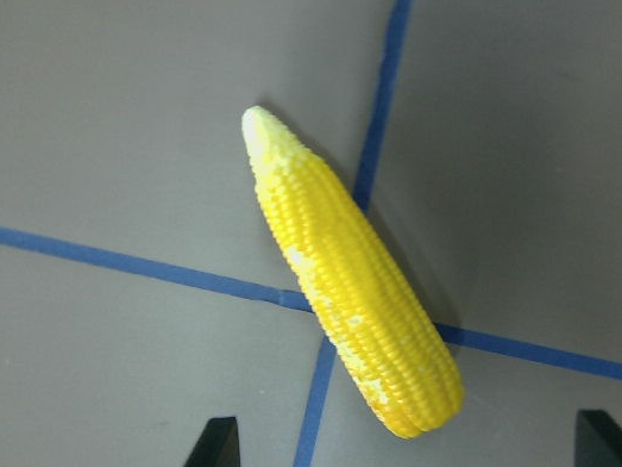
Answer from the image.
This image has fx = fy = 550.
tool tip to the corn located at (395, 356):
11 cm
